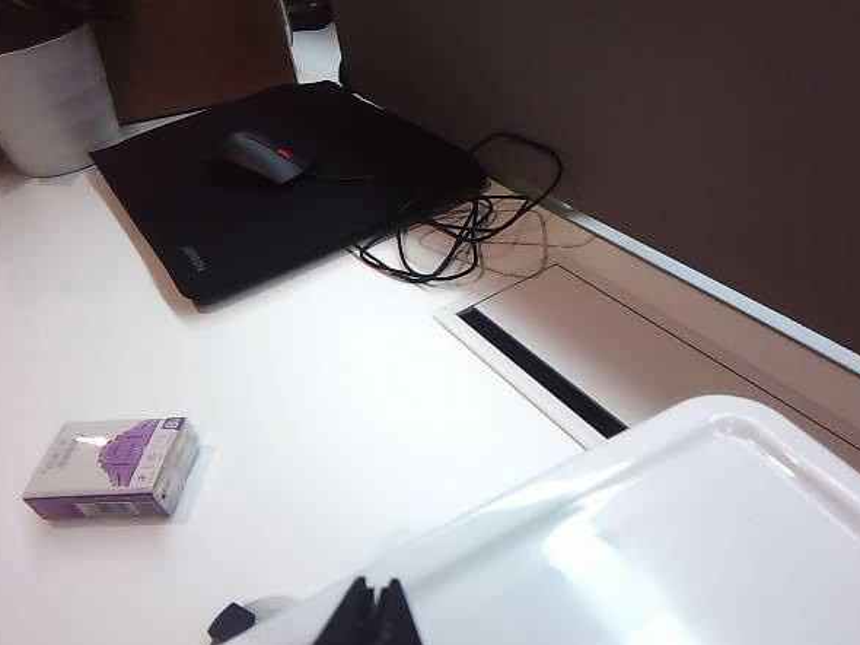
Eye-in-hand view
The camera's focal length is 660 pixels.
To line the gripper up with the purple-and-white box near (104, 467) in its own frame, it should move 17.6cm left and 15.9cm down.
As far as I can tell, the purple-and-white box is 35.7cm from the camera.
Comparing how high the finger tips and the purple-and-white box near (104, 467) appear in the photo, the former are lower.
